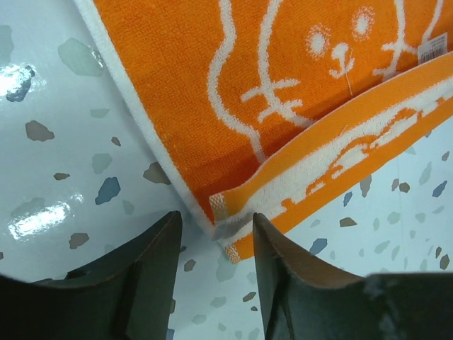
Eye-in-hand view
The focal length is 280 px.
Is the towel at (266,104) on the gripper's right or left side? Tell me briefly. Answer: Right!
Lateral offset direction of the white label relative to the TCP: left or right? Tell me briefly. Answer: The answer is right.
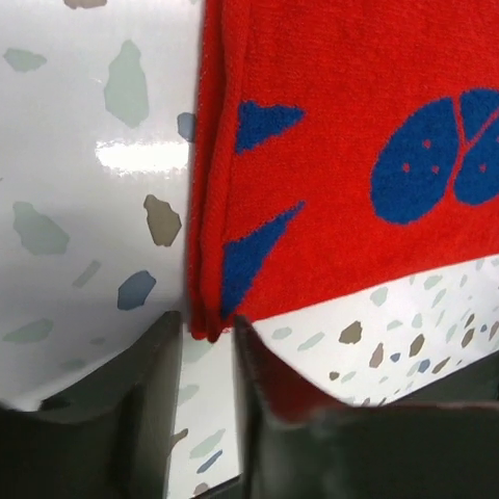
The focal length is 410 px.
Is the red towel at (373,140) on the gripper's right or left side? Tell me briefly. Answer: Right!
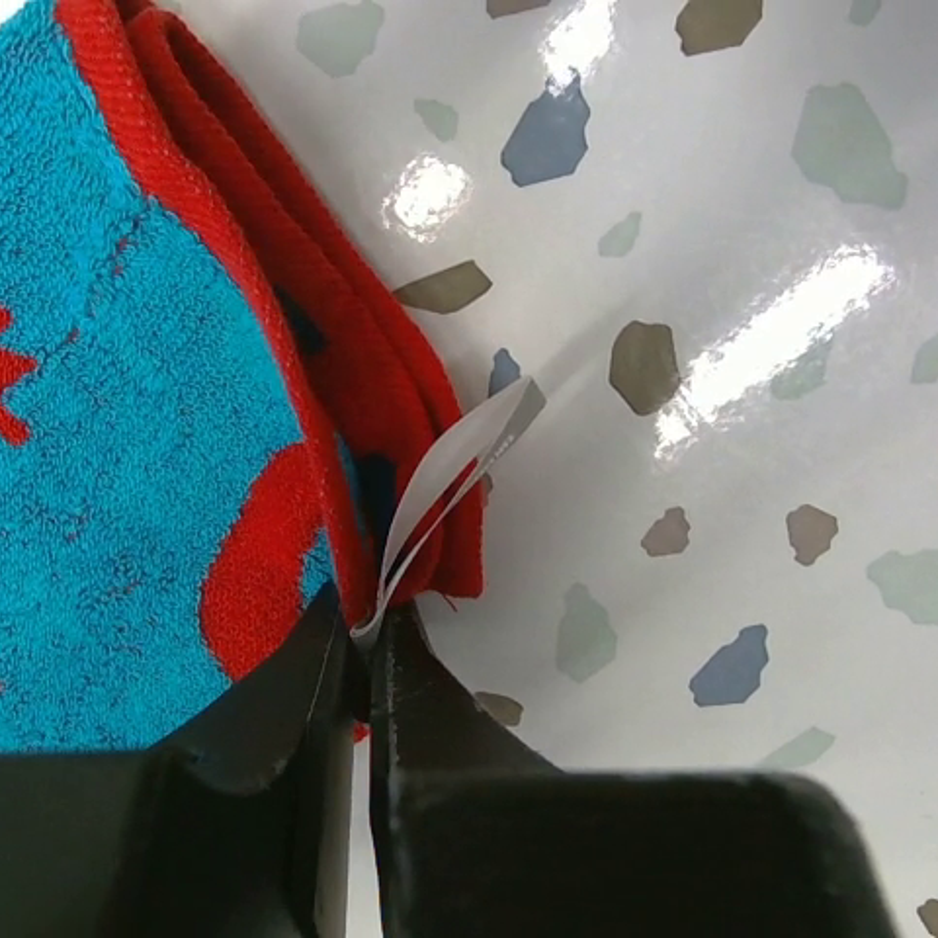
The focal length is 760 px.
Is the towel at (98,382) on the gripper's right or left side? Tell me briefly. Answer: Left!
